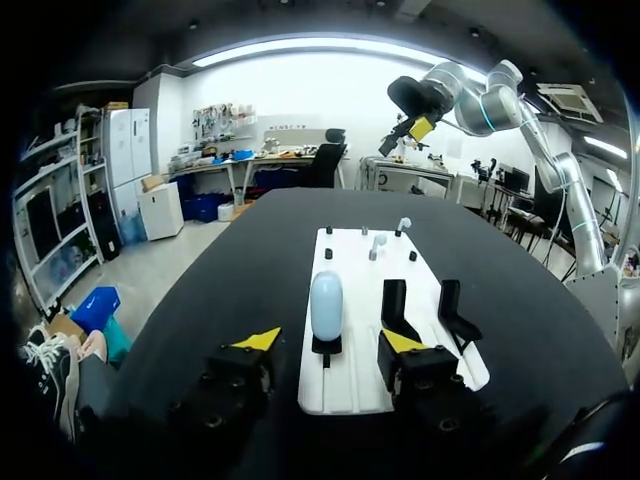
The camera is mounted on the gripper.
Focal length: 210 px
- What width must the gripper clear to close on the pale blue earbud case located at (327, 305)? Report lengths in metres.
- ~0.02m
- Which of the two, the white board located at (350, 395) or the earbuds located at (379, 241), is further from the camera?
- The earbuds
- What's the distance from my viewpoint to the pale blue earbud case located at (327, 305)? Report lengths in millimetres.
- ~139mm
